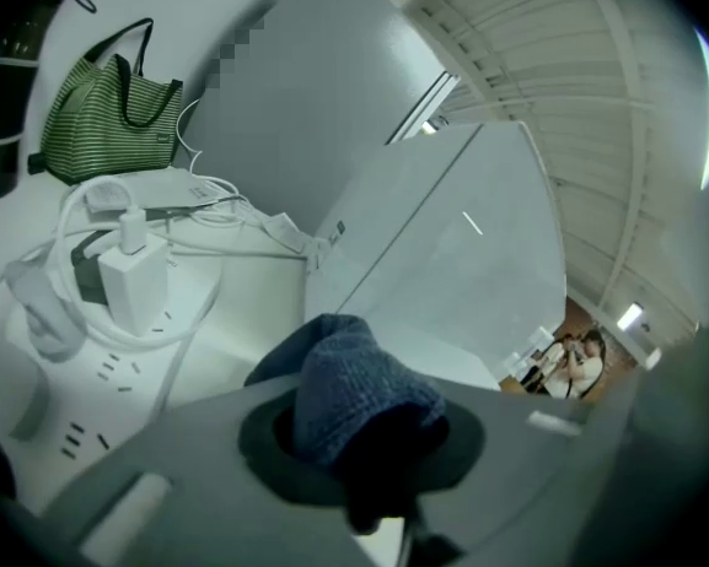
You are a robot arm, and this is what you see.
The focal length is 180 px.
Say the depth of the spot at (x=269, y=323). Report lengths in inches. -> 7.3 in
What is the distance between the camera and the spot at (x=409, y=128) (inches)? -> 17.6 in
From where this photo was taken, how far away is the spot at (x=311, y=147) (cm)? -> 40.4 cm
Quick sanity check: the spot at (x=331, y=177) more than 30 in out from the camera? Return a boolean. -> false
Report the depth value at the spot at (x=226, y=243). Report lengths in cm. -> 23.4 cm
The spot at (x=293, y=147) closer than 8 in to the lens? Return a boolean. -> false
